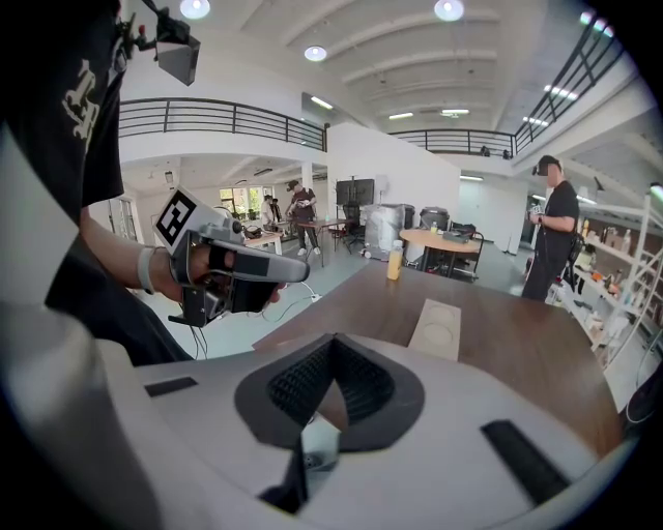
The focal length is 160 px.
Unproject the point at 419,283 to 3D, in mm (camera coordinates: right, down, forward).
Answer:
(412, 114, 699)

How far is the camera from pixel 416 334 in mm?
344

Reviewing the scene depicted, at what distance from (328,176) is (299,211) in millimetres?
2679

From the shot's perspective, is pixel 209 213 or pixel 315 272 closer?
pixel 209 213

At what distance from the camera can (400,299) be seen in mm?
591

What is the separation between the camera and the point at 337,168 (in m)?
4.64

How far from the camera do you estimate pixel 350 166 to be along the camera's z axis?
433.9 centimetres

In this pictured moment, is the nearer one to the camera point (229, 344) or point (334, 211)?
point (229, 344)

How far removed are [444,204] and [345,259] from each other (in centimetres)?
269.2

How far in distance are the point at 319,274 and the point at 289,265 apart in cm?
240.5

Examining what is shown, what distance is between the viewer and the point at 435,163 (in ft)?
9.79

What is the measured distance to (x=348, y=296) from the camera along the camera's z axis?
2.067 ft

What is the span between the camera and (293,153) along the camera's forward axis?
3.92 m

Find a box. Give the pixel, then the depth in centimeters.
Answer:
(437, 329), 35.1 centimeters

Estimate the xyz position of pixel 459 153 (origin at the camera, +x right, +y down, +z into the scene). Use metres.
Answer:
(4.187, -3.538, 3.770)

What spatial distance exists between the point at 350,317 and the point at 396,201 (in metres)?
4.04

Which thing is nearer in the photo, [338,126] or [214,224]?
[214,224]

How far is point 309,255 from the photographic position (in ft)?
11.05
